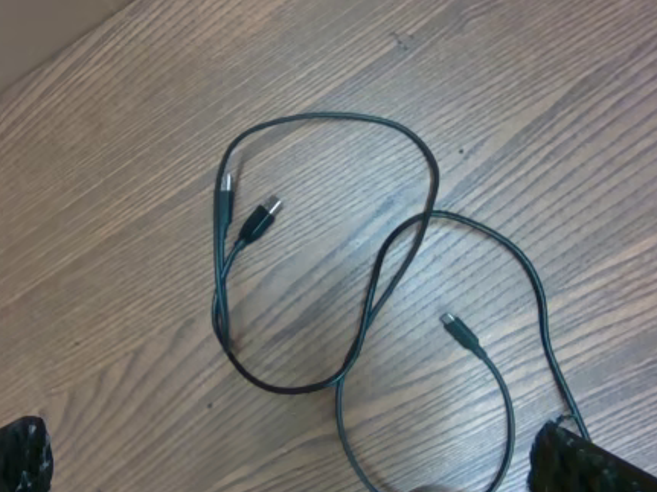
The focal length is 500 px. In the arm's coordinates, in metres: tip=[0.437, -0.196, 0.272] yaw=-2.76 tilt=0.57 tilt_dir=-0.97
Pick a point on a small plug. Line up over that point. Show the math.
Small plug: at (259, 220)
Spot straight below the gripper: (346, 353)
Offset right in the picture: about -0.065 m
Offset up in the picture: about 0.099 m
Picture right, in the arm's axes = (cos(yaw), sin(yaw)) = (cos(-2.76), sin(-2.76)) = (-0.928, -0.372)
Picture up, in the arm's axes = (-sin(yaw), cos(yaw)) = (0.372, -0.928)
Move = offset right * picture right + offset up * picture up = -0.065 * (-0.928, -0.372) + 0.099 * (0.372, -0.928) = (0.097, -0.068) m
Target = tip + move = (0.437, -0.196) + (0.097, -0.068) = (0.534, -0.264) m
Length of the move = sqrt(0.097^2 + (-0.068)^2) = 0.118 m
Lined up to begin with (within 0.02 m)? 0.118 >= 0.02, so no
